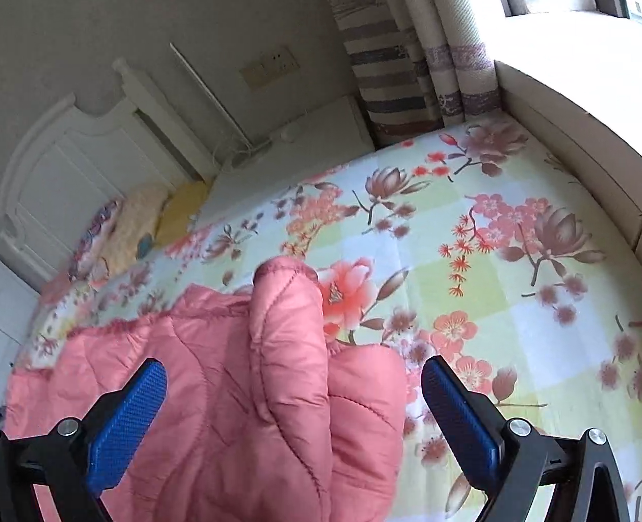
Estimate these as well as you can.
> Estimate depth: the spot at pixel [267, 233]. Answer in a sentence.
From the viewpoint of this photo, the spot at pixel [267, 233] is 34.3 centimetres away.
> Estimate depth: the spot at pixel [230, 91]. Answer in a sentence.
From the viewpoint of this photo, the spot at pixel [230, 91] is 88.0 centimetres away.
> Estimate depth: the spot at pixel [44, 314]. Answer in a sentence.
From the viewpoint of this photo, the spot at pixel [44, 314] is 51.3 centimetres away.
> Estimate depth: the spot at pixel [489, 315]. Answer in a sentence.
From the viewpoint of this photo, the spot at pixel [489, 315] is 17.6 centimetres away.
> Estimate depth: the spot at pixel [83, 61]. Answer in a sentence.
From the viewpoint of this photo, the spot at pixel [83, 61] is 69.4 centimetres away.
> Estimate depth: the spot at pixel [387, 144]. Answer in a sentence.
From the viewpoint of this photo, the spot at pixel [387, 144] is 69.7 centimetres away.
